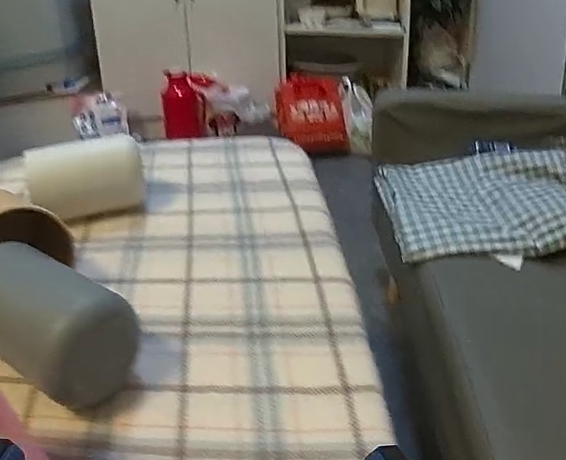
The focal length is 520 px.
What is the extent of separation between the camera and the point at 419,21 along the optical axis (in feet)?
6.465

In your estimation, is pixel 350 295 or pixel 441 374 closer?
pixel 350 295

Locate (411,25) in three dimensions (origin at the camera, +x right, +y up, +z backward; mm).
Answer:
(547, 845, -1969)

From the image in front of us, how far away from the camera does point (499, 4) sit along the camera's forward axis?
66.42 inches

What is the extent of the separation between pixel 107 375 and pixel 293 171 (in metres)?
0.325

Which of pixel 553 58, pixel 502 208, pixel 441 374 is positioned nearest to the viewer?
pixel 441 374

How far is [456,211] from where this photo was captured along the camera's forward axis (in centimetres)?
85.3

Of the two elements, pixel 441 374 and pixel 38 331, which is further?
pixel 441 374

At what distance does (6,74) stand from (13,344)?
1871 mm

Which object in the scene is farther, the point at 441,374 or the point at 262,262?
the point at 441,374

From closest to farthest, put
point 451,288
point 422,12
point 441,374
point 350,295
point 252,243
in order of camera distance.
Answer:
1. point 350,295
2. point 252,243
3. point 441,374
4. point 451,288
5. point 422,12

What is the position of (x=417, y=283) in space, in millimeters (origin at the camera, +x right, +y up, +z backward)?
(207, -76, -771)

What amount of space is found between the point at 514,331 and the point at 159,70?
1.623 metres

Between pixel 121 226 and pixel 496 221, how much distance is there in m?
0.632

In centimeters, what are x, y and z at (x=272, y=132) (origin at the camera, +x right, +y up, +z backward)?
(-3.0, 35.6, -186.9)

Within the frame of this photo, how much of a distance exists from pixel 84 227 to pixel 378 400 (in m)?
0.298

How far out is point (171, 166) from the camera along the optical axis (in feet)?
1.798

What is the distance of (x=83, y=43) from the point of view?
186.5 cm

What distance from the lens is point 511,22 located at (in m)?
1.616

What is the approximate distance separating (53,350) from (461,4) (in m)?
2.131

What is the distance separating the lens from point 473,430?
52.3 centimetres

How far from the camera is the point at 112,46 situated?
1805 millimetres

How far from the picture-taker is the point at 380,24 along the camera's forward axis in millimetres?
1901
